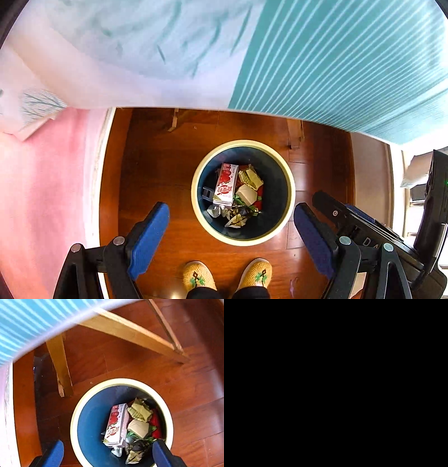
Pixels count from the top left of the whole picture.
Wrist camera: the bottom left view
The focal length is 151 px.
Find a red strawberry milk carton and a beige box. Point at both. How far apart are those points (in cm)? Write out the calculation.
Red strawberry milk carton: pixel (116, 428), depth ≈ 41.9 cm
Beige box: pixel (138, 428), depth ≈ 40.9 cm
Gap across the image ≈ 6.0 cm
Depth gap = 41.9 - 40.9 = 1.0 cm
Straight-line distance = √(gap across the image² + depth gap²) = √(6.0² + 1.0²) = 6.1 cm
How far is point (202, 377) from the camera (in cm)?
46.8
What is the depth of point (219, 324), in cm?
45.5
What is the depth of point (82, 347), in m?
0.674
